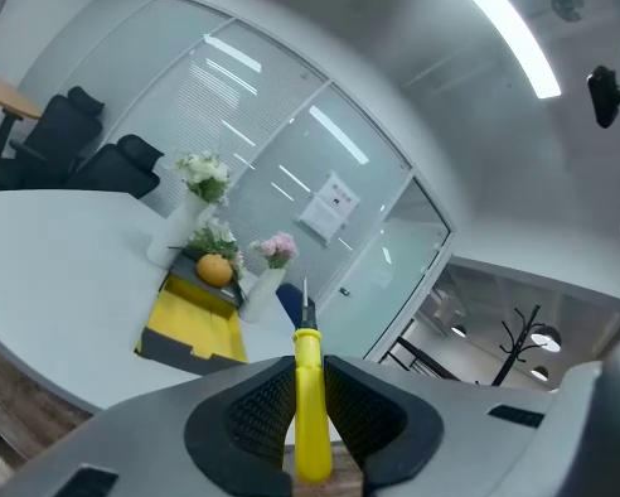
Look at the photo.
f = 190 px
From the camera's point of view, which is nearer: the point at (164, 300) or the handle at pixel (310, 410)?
handle at pixel (310, 410)
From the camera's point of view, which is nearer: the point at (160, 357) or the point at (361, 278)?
point at (160, 357)
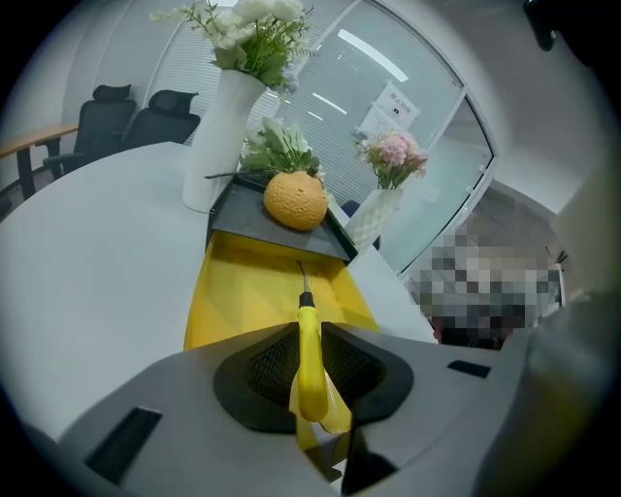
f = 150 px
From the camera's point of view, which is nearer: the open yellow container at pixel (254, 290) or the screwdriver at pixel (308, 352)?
screwdriver
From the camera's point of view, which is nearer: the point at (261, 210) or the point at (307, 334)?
point at (307, 334)
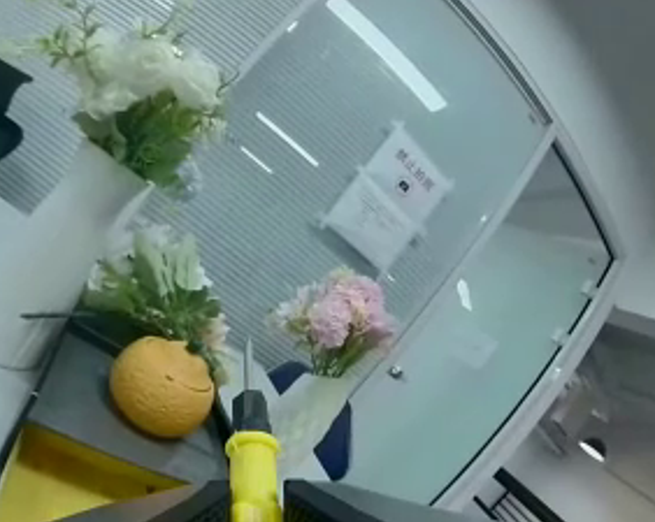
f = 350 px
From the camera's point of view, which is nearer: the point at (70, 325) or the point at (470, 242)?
point at (70, 325)
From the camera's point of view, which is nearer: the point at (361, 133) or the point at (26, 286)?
point at (26, 286)
